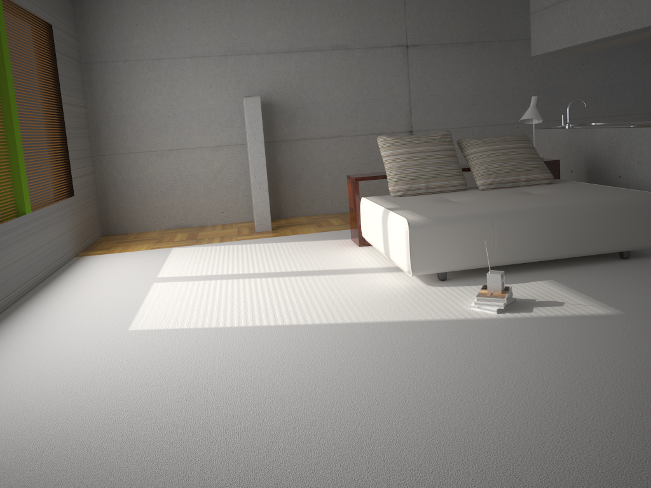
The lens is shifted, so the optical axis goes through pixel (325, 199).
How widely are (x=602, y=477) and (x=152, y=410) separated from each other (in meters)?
1.88

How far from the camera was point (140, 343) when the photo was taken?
11.4 feet

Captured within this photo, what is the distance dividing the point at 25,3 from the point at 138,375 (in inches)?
168

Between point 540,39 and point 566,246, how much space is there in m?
3.79

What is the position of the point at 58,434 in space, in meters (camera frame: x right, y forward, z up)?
(-1.16, 2.45, -1.03)

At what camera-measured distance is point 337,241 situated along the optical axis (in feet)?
20.2

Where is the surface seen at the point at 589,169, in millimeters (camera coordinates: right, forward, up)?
(3009, 6402, 339)

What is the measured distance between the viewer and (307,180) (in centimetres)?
803

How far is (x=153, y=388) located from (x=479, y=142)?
4127 mm

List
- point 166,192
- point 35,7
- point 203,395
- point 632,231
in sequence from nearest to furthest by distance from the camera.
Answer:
point 203,395, point 632,231, point 35,7, point 166,192

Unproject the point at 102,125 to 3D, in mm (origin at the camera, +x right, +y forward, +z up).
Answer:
(-2979, 7512, 984)

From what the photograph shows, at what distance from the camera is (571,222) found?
4.36m

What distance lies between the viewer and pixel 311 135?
26.1 feet

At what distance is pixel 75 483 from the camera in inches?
81.9

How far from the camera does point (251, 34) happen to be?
7676 mm

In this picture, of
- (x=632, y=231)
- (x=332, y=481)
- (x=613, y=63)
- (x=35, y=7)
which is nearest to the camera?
(x=332, y=481)

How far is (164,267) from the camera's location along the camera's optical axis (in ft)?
18.1

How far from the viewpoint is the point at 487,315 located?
11.5 ft

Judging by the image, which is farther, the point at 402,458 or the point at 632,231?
the point at 632,231

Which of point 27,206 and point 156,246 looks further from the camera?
point 156,246

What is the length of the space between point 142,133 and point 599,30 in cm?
572

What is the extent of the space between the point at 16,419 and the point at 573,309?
10.3 ft

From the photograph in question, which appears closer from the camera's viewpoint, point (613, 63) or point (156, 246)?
point (156, 246)
